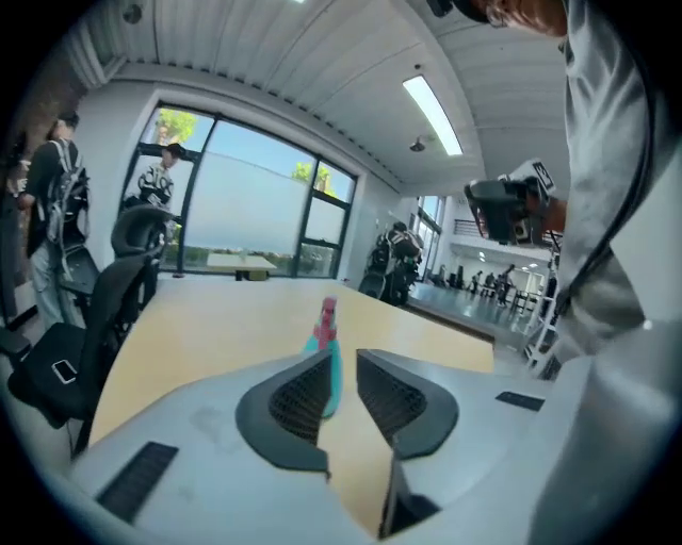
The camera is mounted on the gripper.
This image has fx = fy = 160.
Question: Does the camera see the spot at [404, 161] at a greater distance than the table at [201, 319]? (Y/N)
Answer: Y

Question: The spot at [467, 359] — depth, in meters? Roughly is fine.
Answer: 0.4 m

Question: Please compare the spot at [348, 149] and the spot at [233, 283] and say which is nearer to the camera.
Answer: the spot at [233, 283]

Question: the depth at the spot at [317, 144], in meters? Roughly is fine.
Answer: 2.1 m

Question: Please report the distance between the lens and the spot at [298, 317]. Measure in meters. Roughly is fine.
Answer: 0.5 m

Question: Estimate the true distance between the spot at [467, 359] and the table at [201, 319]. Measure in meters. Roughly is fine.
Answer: 0.8 m

